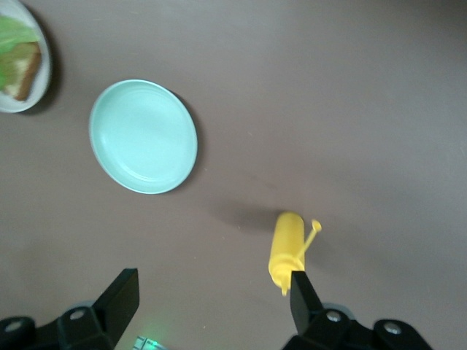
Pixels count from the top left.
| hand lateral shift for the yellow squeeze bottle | Right by 0.09 m |
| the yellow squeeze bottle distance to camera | 0.40 m |
